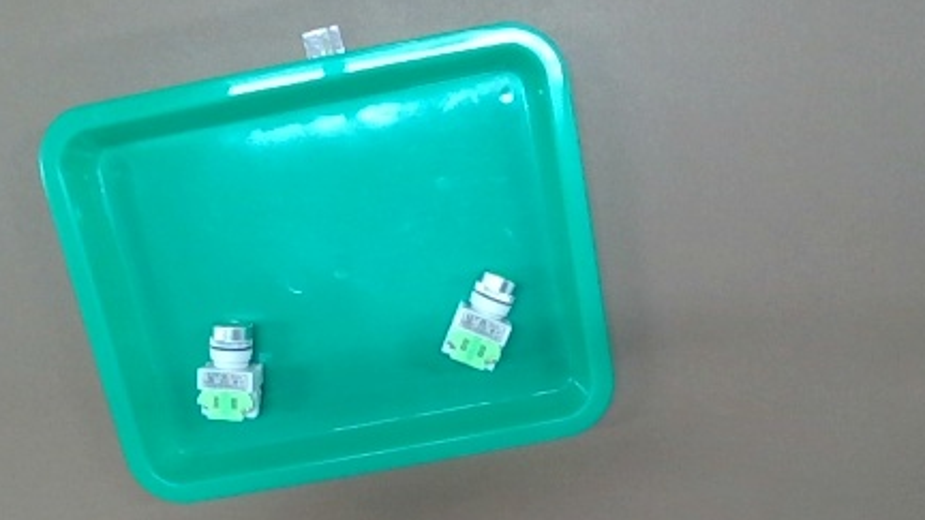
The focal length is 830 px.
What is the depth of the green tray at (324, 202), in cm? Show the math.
Physical span ≈ 33.1 cm
Edges: (83, 314), (590, 219)
Span in pixels = √((590 − 83)² + (314 − 219)²) = 516 px
Distance = focal length × physical span / span in pixels = 830 × 33.1 / 516 = 53.2 cm
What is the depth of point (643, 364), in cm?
57.5
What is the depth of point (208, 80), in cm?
52.8
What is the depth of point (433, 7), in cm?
51.9
